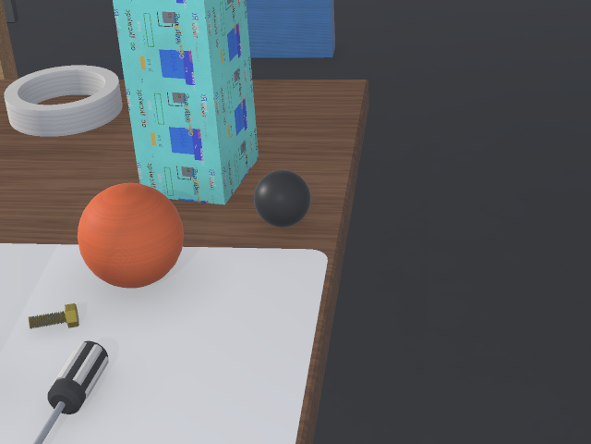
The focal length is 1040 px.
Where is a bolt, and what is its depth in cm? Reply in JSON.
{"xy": [56, 317], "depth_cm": 63.2}
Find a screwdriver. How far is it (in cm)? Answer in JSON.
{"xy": [75, 382], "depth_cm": 56.0}
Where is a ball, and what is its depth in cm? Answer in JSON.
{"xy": [282, 198], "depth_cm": 70.1}
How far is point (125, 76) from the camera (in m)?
0.727
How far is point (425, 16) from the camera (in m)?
2.926
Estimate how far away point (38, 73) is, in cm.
93.6
